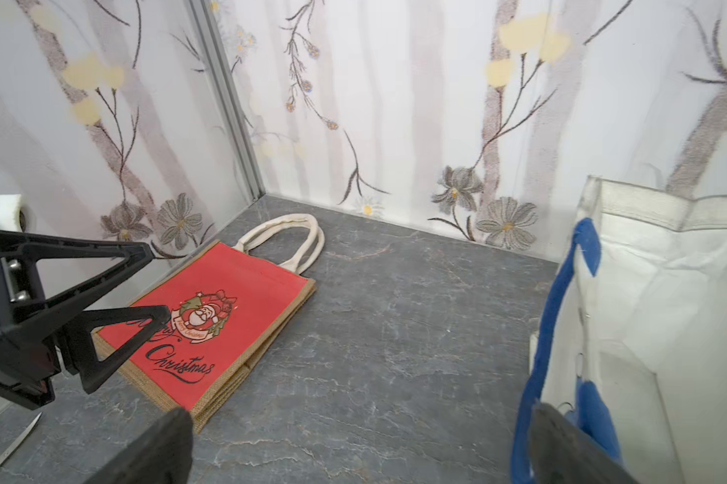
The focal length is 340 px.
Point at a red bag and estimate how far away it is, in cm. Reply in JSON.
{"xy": [242, 277], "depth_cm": 59.8}
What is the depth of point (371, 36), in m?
0.553
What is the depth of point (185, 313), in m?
0.544
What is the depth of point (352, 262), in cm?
63.1
